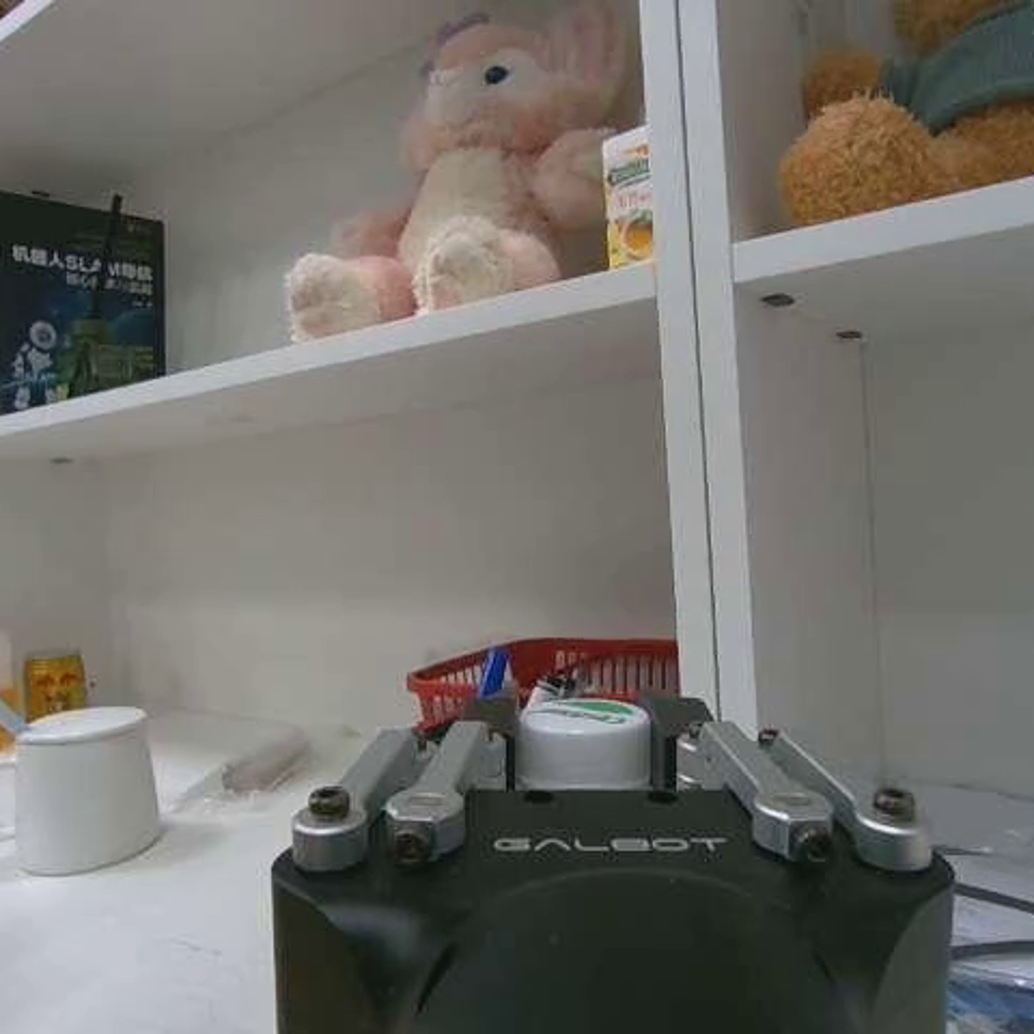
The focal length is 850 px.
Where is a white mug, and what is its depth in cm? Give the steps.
Pixel: (78, 791)
Edge pixels: (51, 716), (66, 871)
Size in pixels = sqrt((66 - 51)**2 + (871 - 716)**2) = 156 px
True size ~ 10.6 cm
Distance from the camera = focal length * true size / size in pixels = 850 * 10.6 / 156 = 57.8 cm
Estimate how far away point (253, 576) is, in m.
0.966
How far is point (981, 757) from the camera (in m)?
0.556
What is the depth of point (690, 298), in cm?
39.4
